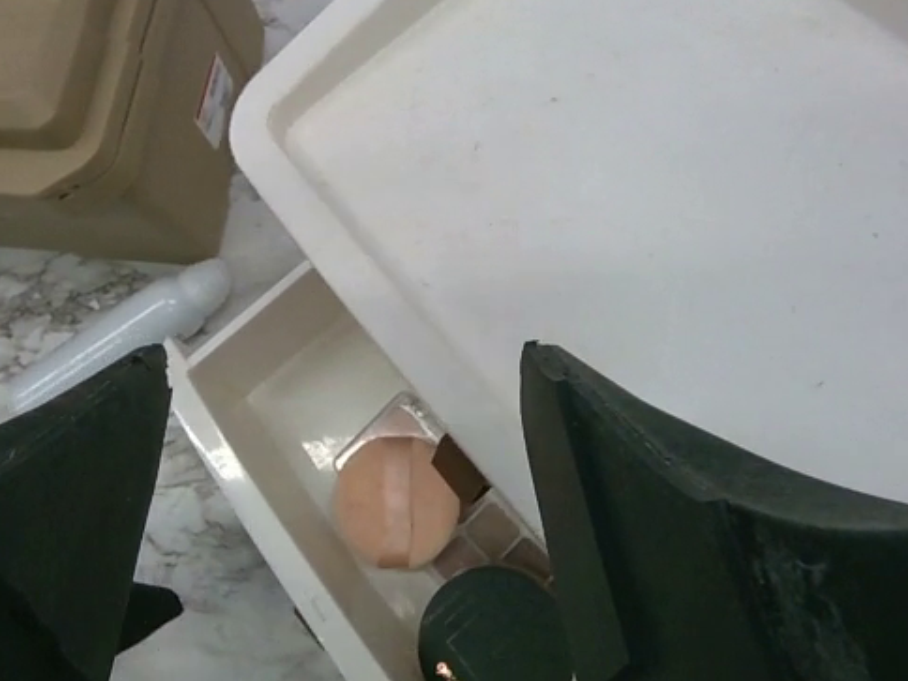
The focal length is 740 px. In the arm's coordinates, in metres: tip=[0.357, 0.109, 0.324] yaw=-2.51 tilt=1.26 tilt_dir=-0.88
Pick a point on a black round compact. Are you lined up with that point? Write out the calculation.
Black round compact: at (492, 635)
Going straight down, the gripper lands at: (405, 422)
Offset right in the image: about 0.014 m
Offset up in the image: about -0.066 m
Image right, in the arm's axes = (cos(yaw), sin(yaw)) = (cos(-2.51), sin(-2.51)) = (-0.807, -0.590)
Image up, in the arm's axes = (-sin(yaw), cos(yaw)) = (0.590, -0.807)
Move = offset right * image right + offset up * image up = 0.014 * (-0.807, -0.590) + (-0.066) * (0.590, -0.807) = (-0.050, 0.045) m
Target = tip + move = (0.357, 0.109) + (-0.050, 0.045) = (0.307, 0.154) m
Length of the move = sqrt((-0.050)^2 + 0.045^2) = 0.067 m
Lined up (within 0.02 m)? 0.067 >= 0.02, so no
